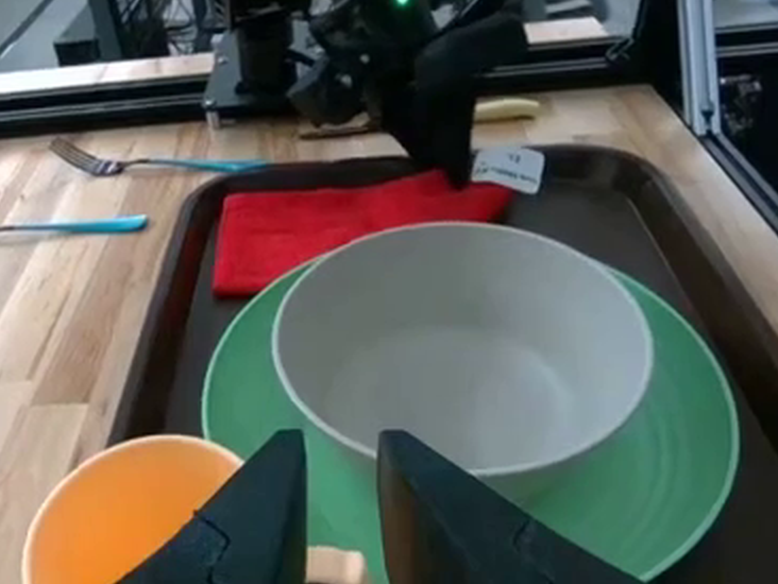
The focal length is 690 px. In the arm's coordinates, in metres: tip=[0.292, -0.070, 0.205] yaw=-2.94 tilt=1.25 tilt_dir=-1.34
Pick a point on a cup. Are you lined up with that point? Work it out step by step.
Cup: at (115, 510)
Where the gripper would land if lowered vertically: below the image
Error right in the image ≈ -0.088 m
Error up in the image ≈ 0.095 m
Image right, in the arm's axes = (cos(yaw), sin(yaw)) = (cos(-2.94), sin(-2.94)) = (-0.980, -0.200)
Image up, in the arm's axes = (-sin(yaw), cos(yaw)) = (0.200, -0.980)
Move = error right × image right + error up × image up = -0.088 × (-0.980, -0.200) + 0.095 × (0.200, -0.980) = (0.105, -0.075) m
Goal = tip + move = (0.292, -0.070) + (0.105, -0.075) = (0.397, -0.145) m
Length of the move = √(0.105² + (-0.075)²) = 0.129 m
Lined up (within 0.02 m)? 0.129 ≥ 0.02, so no
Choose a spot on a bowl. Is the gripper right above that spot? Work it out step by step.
Bowl: at (464, 334)
Where the gripper would land if lowered vertically: below the image
Error right in the image ≈ 0.077 m
Error up in the image ≈ 0.240 m
Image right, in the arm's axes = (cos(yaw), sin(yaw)) = (cos(-2.94), sin(-2.94)) = (-0.980, -0.200)
Image up, in the arm's axes = (-sin(yaw), cos(yaw)) = (0.200, -0.980)
Move = error right × image right + error up × image up = 0.077 × (-0.980, -0.200) + 0.240 × (0.200, -0.980) = (-0.027, -0.251) m
Goal = tip + move = (0.292, -0.070) + (-0.027, -0.251) = (0.265, -0.321) m
Length of the move = √((-0.027)² + (-0.251)²) = 0.252 m
Lined up (within 0.02 m)? 0.252 ≥ 0.02, so no
